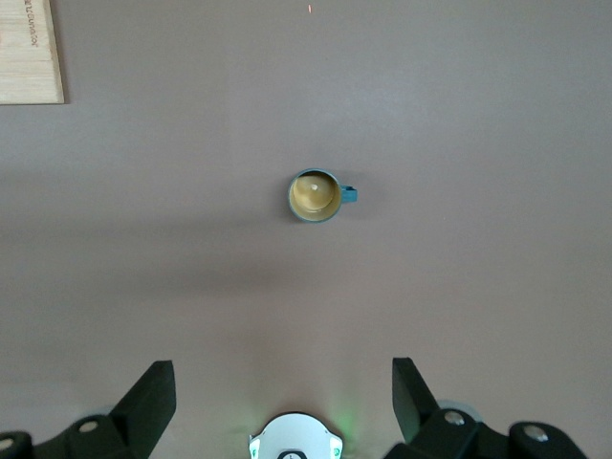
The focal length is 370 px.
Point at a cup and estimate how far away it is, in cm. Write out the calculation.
Location: (317, 195)
Edges: (292, 210), (337, 179)
Span in pixels = sqrt((337 - 292)**2 + (210 - 179)**2) = 55 px
Physical span ~ 9.2 cm
Depth = focal length * physical span / span in pixels = 370 * 9.2 / 55 = 61.9 cm
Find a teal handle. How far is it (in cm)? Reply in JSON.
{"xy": [349, 193], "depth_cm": 61.7}
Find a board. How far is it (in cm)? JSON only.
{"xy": [31, 78], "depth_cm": 60.3}
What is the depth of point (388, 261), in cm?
67.2
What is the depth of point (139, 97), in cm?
61.8
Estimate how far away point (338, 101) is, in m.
0.614
